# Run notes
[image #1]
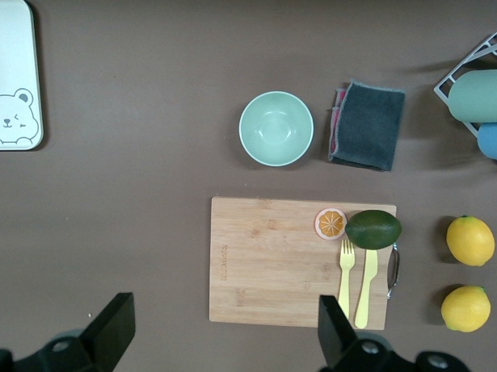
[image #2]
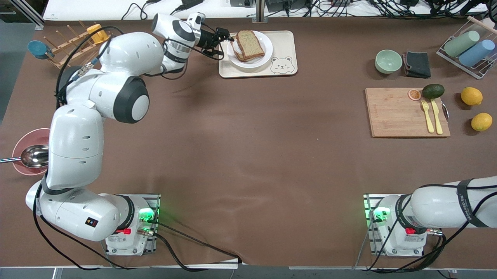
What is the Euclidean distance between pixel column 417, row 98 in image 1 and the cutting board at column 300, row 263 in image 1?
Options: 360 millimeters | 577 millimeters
360 millimeters
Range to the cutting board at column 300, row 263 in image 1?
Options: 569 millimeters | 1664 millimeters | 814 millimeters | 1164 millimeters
569 millimeters
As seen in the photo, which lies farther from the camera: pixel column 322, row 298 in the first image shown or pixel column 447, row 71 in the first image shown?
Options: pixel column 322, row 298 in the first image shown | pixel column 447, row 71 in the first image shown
pixel column 447, row 71 in the first image shown
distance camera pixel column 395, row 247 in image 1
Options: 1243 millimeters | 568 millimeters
568 millimeters
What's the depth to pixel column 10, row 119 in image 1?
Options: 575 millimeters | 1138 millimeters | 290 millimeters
575 millimeters
